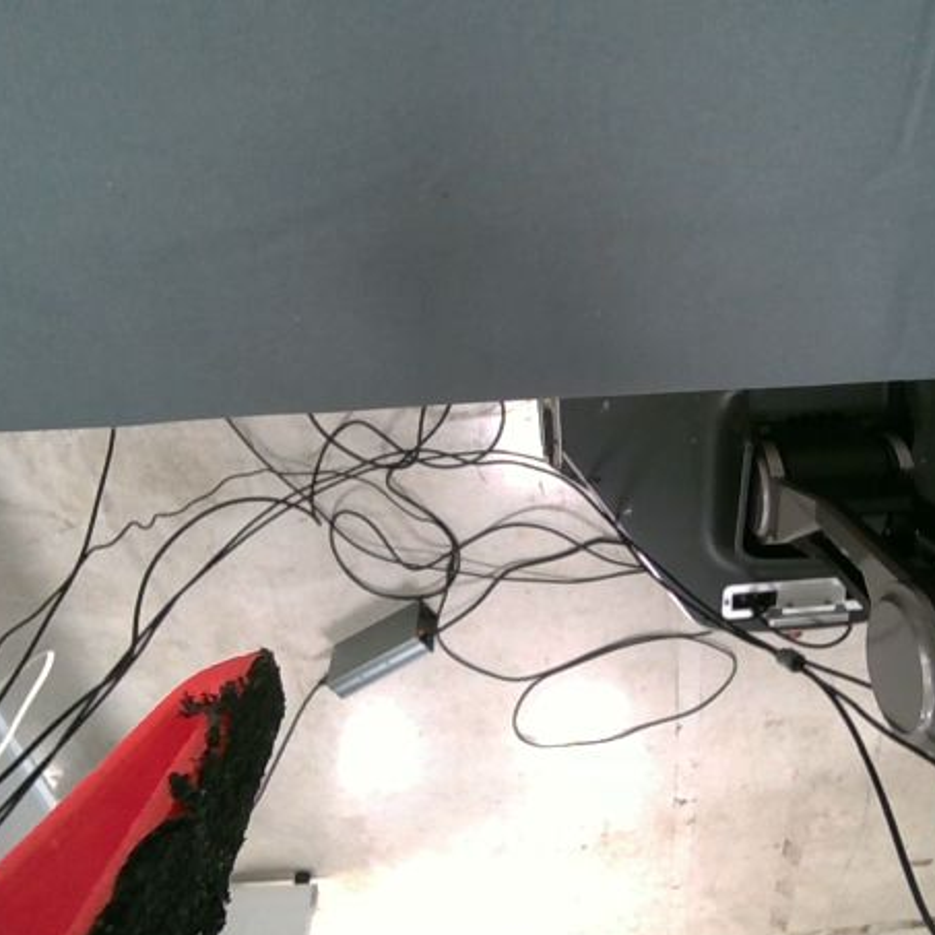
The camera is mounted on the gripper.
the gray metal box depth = 137 cm
